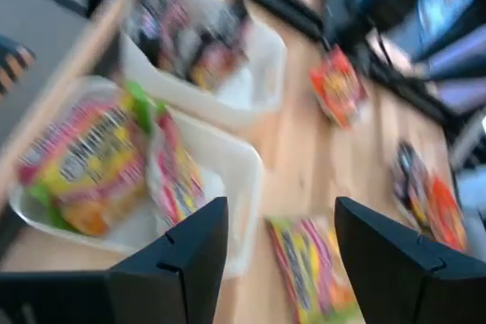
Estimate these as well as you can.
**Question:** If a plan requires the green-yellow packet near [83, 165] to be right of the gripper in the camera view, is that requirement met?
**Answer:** No

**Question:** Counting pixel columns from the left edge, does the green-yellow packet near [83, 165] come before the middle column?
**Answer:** Yes

